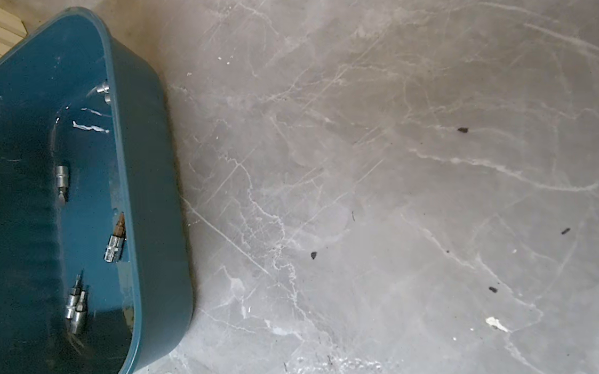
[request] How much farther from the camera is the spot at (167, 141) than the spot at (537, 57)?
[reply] roughly 6.7 cm
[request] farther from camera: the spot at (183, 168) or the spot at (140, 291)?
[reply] the spot at (183, 168)
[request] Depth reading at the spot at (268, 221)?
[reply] roughly 24.1 cm
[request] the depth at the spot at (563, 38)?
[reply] roughly 19.8 cm
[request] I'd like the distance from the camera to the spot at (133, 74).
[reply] roughly 24.5 cm
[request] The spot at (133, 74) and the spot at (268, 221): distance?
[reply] roughly 13.5 cm
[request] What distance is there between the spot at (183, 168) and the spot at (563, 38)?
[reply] roughly 23.8 cm
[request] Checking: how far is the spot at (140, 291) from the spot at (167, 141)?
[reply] roughly 11.7 cm
